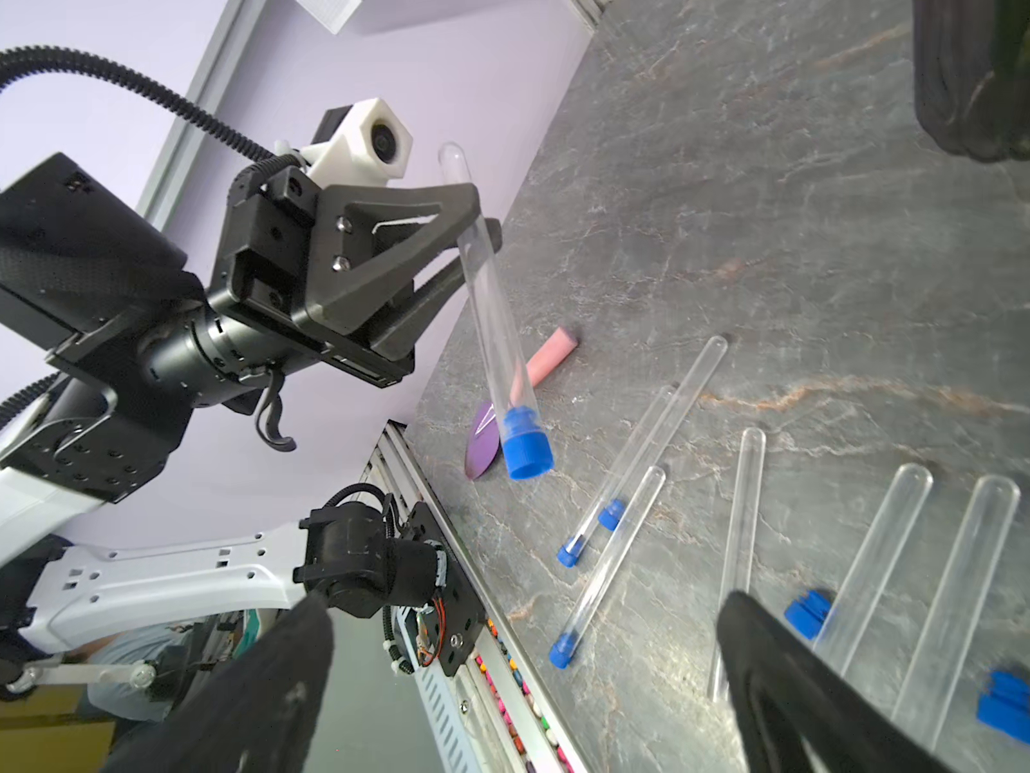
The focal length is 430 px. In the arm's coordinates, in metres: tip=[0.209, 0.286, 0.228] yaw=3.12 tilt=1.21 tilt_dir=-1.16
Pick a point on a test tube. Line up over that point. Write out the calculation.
Test tube: pixel (655, 478)
Where the gripper would land: (841, 649)
Gap right in the image ≈ -0.086 m
Gap up in the image ≈ 0.104 m
Image right, in the arm's axes = (cos(yaw), sin(yaw)) = (cos(3.12), sin(3.12)) = (-1.000, 0.022)
Image up, in the arm's axes = (-sin(yaw), cos(yaw)) = (-0.022, -1.000)
Move = gap right · image right + gap up · image up = -0.086 · (-1.000, 0.022) + 0.104 · (-0.022, -1.000) = (0.084, -0.106) m
Target = tip + move = (0.209, 0.286) + (0.084, -0.106) = (0.293, 0.180) m
Distance to move = √(0.084² + (-0.106)²) = 0.135 m
Lined up to begin with (within 0.02 m)? 0.135 ≥ 0.02, so no
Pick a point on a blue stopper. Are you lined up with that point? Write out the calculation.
Blue stopper: pixel (1006, 701)
Where the gripper would land: (841, 649)
Gap right in the image ≈ 0.053 m
Gap up in the image ≈ -0.018 m
Image right, in the arm's axes = (cos(yaw), sin(yaw)) = (cos(3.12), sin(3.12)) = (-1.000, 0.022)
Image up, in the arm's axes = (-sin(yaw), cos(yaw)) = (-0.022, -1.000)
Move = gap right · image right + gap up · image up = 0.053 · (-1.000, 0.022) + (-0.018) · (-0.022, -1.000) = (-0.053, 0.019) m
Target = tip + move = (0.209, 0.286) + (-0.053, 0.019) = (0.156, 0.305) m
Distance to move = √((-0.053)² + 0.019²) = 0.056 m
Lined up (within 0.02 m)? 0.056 ≥ 0.02, so no
